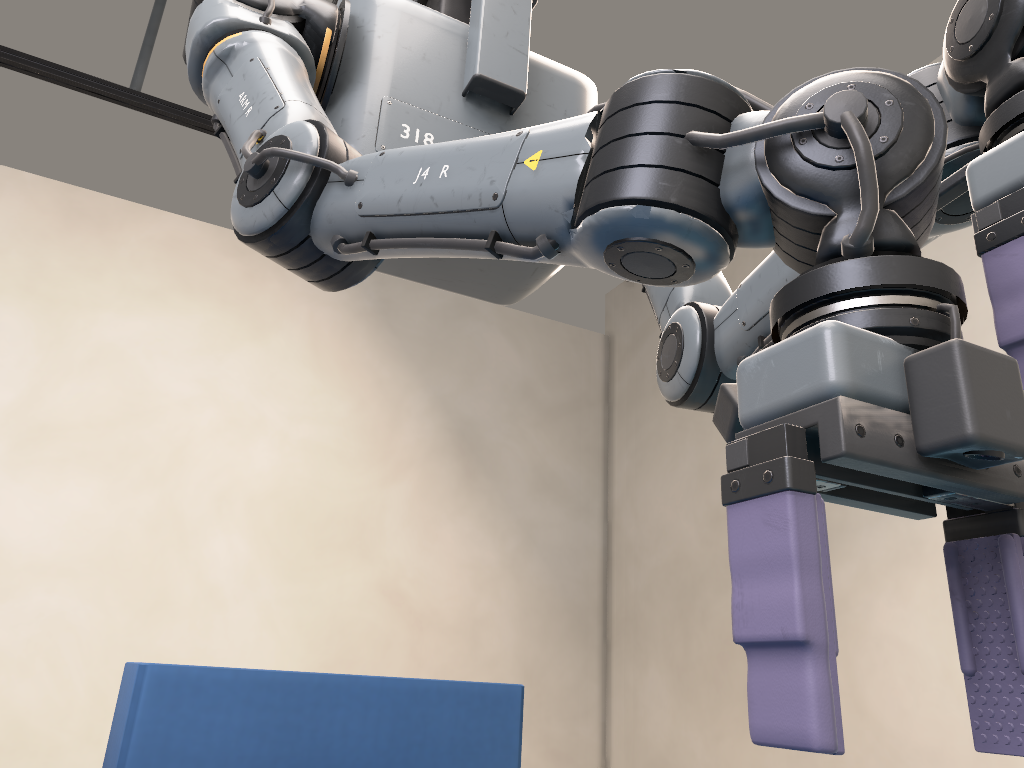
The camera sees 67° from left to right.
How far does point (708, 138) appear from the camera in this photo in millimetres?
318

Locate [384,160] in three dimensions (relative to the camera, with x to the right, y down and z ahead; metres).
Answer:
(-0.077, -0.135, 0.467)

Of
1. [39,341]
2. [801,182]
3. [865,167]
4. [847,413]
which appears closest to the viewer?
[847,413]

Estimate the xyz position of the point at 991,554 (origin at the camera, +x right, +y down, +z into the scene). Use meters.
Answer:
(0.178, 0.063, 0.286)

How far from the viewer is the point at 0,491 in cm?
199.6

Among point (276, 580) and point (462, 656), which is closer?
point (276, 580)

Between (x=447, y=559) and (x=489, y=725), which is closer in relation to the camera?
(x=489, y=725)

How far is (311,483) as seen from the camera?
237.1cm

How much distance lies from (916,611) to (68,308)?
231.9 centimetres

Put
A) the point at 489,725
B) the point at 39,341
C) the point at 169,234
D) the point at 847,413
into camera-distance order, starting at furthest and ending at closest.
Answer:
the point at 169,234
the point at 39,341
the point at 489,725
the point at 847,413

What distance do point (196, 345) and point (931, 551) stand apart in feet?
6.681

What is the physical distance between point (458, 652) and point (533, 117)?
195.0 centimetres

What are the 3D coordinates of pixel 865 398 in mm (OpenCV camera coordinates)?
(116, 5, 253)

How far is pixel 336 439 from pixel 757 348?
1991 mm

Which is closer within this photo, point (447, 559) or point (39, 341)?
point (39, 341)

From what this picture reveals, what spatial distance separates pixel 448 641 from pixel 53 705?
106.4cm

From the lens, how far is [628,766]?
2.429 meters

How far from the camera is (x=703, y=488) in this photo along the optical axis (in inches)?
94.07

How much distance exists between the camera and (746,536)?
0.249 m

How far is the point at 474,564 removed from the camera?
2.536m

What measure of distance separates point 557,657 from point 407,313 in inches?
50.19

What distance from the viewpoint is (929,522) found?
66.73 inches

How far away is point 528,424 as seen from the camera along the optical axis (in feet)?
9.172
